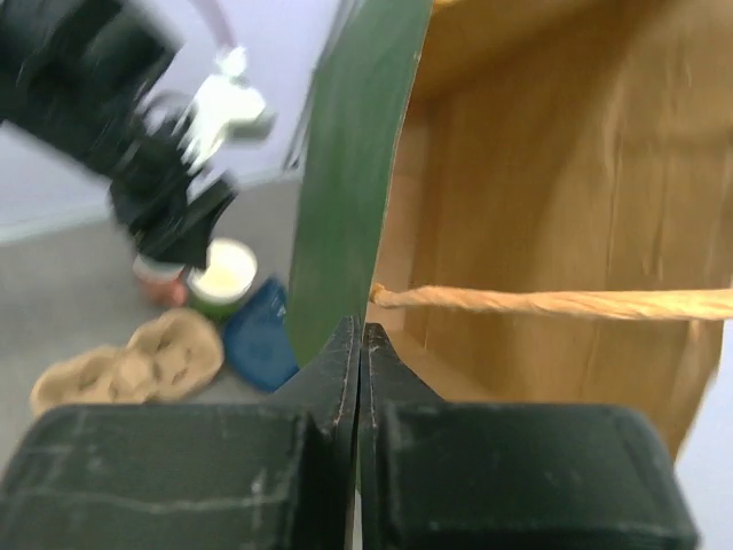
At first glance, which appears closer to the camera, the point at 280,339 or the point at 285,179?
the point at 280,339

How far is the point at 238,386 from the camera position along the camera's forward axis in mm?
675

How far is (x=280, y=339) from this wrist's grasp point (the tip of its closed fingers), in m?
0.61

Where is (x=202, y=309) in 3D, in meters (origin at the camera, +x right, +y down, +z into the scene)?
(-0.249, 0.053, 0.671)

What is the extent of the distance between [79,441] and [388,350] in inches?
3.24

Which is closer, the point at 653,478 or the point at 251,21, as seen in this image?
the point at 653,478

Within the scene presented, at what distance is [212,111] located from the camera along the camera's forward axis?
1.149 ft

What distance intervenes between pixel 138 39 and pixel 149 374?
0.41m

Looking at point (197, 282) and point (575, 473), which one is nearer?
point (575, 473)

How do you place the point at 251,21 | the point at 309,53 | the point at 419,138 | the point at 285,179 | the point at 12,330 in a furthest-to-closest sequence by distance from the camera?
the point at 285,179 → the point at 309,53 → the point at 251,21 → the point at 12,330 → the point at 419,138

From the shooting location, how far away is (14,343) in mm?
589

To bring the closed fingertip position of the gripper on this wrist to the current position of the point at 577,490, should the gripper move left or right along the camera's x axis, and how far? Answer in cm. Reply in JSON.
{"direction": "right", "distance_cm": 1.7}

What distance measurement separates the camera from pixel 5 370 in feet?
1.86

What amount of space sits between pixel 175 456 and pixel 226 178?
0.36 metres

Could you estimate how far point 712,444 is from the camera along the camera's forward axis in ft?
2.02

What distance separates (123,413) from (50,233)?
0.82 meters

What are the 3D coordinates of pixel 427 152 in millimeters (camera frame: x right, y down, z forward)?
(45, -92, 341)

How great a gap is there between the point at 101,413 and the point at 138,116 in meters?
0.35

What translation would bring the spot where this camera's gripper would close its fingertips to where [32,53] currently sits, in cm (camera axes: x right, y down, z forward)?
(-19.0, -14.5, 10.5)

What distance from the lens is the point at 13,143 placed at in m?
0.63

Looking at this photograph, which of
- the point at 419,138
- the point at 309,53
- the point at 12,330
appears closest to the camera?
the point at 419,138

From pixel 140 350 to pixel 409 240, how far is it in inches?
16.59

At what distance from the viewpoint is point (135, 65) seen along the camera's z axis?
0.951ft

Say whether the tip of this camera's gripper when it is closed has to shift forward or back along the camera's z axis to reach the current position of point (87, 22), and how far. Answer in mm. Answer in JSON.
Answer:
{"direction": "forward", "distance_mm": 112}

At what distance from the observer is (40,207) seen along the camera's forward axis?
730 millimetres

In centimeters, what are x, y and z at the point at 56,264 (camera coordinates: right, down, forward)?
(-47.1, -1.6, 67.1)

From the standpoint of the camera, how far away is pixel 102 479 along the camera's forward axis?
31 millimetres
